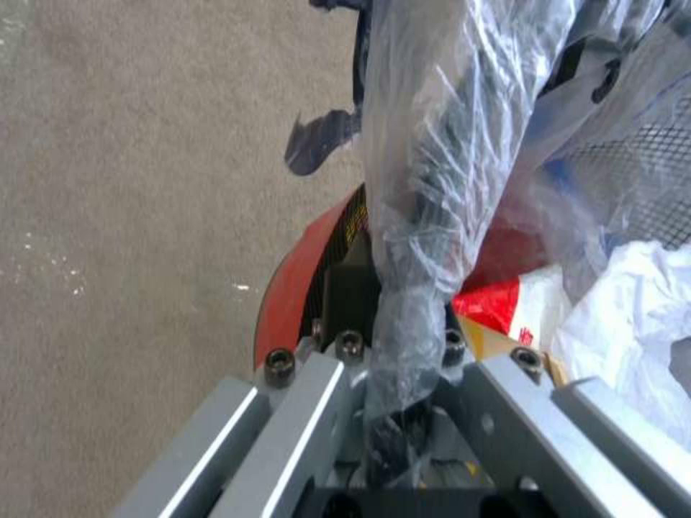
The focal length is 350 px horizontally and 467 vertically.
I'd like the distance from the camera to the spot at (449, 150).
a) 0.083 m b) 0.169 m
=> a
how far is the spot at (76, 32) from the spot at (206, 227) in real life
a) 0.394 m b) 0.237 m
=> b
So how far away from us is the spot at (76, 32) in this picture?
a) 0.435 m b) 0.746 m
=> a
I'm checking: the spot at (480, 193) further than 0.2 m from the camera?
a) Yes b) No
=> b
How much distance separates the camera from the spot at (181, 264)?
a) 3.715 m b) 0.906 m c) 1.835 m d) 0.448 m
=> d
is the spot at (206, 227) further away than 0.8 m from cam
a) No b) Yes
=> a
